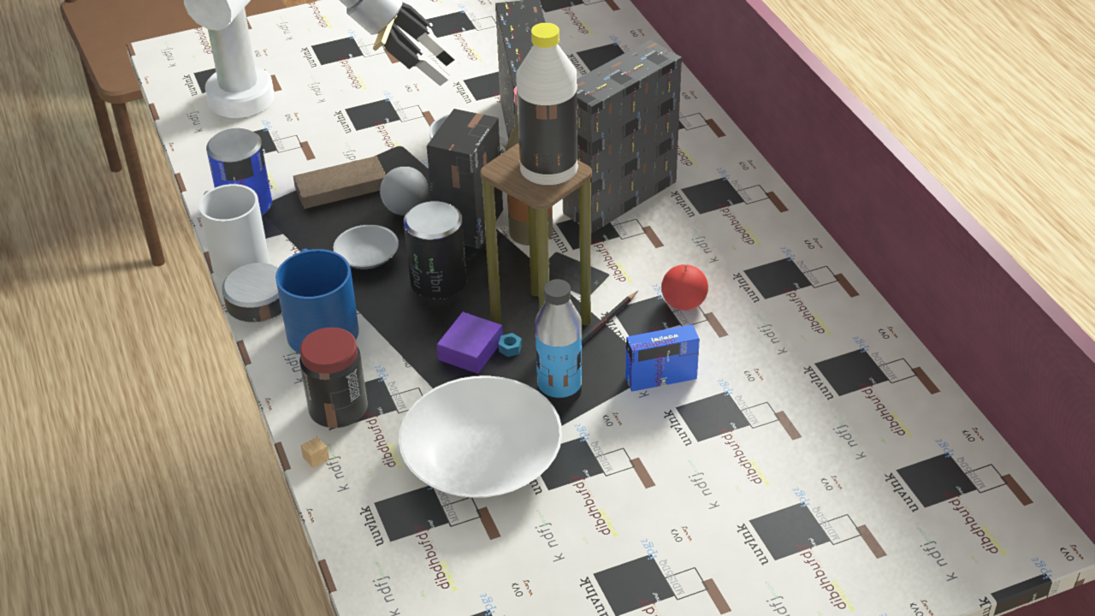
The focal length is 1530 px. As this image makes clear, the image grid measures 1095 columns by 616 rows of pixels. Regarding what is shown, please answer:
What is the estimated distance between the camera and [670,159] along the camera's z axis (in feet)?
6.95

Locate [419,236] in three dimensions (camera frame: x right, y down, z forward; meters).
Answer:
(-0.160, -0.089, 1.915)

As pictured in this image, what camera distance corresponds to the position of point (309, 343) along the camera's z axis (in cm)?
177.7

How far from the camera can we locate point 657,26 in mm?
2437

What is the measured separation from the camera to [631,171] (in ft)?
6.79

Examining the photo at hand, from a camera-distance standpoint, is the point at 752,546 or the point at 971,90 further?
the point at 971,90

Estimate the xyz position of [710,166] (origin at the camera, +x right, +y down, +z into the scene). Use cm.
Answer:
(23.2, -20.2, 218.3)

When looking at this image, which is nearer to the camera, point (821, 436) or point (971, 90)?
point (821, 436)

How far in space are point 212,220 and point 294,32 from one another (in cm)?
61.3

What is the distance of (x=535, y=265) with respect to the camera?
195.3 centimetres

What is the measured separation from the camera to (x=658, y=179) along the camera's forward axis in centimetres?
212.2

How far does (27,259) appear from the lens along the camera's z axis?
339.3cm

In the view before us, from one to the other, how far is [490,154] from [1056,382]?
77.5 cm

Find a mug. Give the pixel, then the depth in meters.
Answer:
[313,281], 1.943 meters

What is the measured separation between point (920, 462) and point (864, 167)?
0.39 metres

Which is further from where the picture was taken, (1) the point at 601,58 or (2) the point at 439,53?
(1) the point at 601,58

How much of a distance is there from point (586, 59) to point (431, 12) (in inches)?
11.40

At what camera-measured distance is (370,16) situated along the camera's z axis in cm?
207.1
